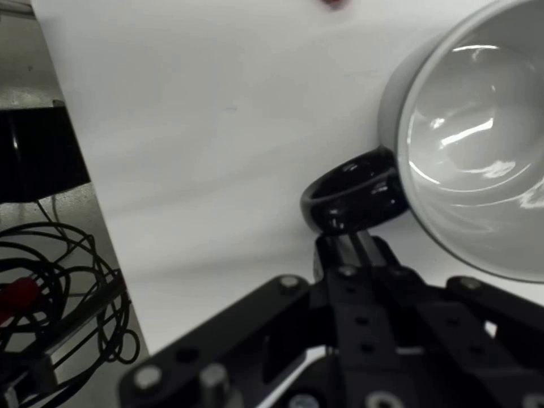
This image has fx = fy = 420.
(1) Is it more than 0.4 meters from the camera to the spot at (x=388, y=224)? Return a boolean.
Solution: false
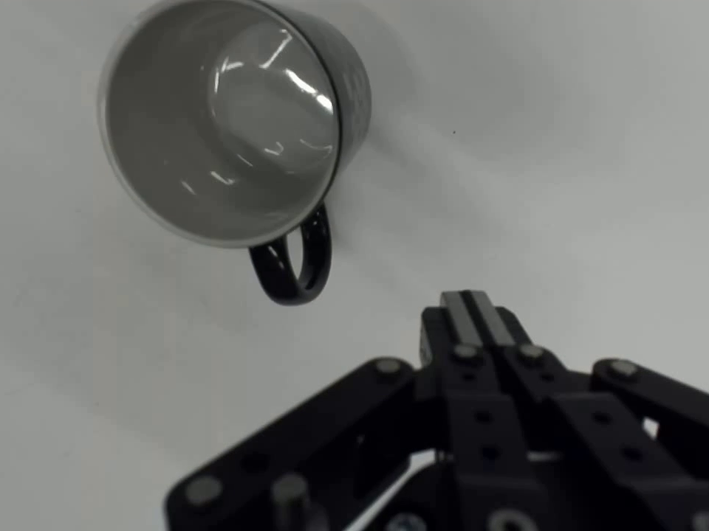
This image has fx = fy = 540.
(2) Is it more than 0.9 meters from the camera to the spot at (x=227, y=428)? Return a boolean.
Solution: false
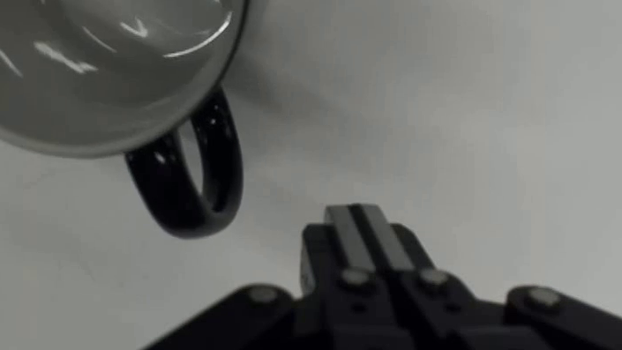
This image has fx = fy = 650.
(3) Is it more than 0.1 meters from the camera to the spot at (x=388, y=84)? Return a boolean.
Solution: true
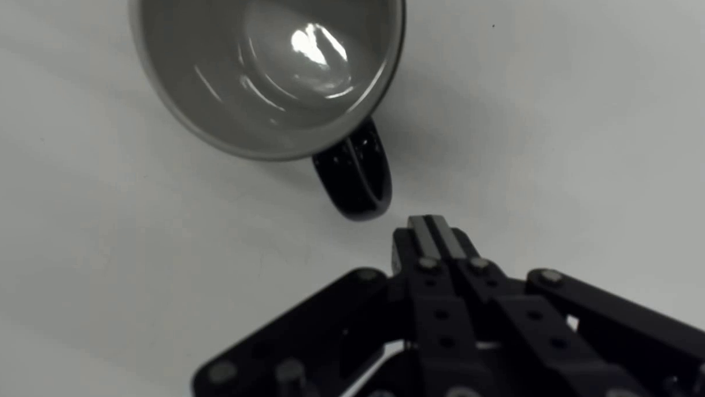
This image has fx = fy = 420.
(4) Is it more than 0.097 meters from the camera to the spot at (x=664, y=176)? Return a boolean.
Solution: true
